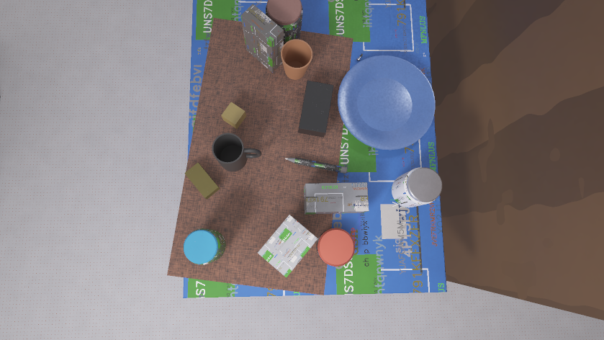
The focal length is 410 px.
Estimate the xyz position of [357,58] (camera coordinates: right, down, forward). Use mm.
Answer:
(139, -279, 1031)

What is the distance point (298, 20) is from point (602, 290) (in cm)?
76.6

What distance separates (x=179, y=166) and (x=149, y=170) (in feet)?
0.409

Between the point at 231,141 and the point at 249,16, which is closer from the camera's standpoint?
the point at 249,16

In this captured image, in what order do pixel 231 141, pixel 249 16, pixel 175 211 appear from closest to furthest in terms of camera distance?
pixel 249 16 < pixel 231 141 < pixel 175 211

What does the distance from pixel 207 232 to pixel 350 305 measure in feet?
3.351

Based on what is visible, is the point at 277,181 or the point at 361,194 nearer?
the point at 361,194

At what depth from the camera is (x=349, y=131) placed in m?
0.984

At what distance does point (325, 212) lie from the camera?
903mm

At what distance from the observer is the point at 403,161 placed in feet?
3.292

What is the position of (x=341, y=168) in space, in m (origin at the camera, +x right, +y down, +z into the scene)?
(0.094, -0.003, 0.975)

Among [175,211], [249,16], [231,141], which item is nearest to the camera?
[249,16]

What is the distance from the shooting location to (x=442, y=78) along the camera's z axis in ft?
4.315

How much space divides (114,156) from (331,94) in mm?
1136

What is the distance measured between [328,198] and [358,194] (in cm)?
6.8

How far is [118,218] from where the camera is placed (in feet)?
5.503

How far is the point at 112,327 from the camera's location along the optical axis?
5.279 ft

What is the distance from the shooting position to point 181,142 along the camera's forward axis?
1.743 meters

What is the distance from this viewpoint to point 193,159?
97.4 cm

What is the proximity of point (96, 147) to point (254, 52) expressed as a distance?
41.64 inches

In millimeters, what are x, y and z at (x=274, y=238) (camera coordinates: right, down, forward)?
(-52, 129, 782)

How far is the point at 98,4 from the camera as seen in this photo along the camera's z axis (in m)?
1.822
